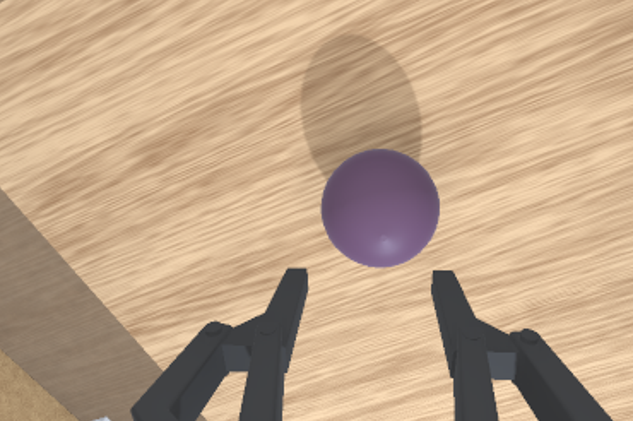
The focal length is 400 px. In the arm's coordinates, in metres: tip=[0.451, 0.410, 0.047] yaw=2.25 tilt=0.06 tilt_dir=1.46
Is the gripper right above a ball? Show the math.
Ball: pixel (380, 207)
Spot straight below the gripper: (365, 208)
Error right in the image ≈ 0.007 m
Error up in the image ≈ 0.001 m
Image right, in the arm's axes = (cos(yaw), sin(yaw)) = (cos(2.25), sin(2.25)) = (-0.628, 0.778)
Image up, in the arm's axes = (-sin(yaw), cos(yaw)) = (-0.778, -0.628)
Move = error right × image right + error up × image up = 0.007 × (-0.628, 0.778) + 0.001 × (-0.778, -0.628) = (-0.005, 0.005) m
New position = tip + move = (0.451, 0.410) + (-0.005, 0.005) = (0.446, 0.415) m
Length of the move = √((-0.005)² + 0.005²) = 0.007 m
Lined up (within 0.02 m)? 0.007 < 0.02, so yes
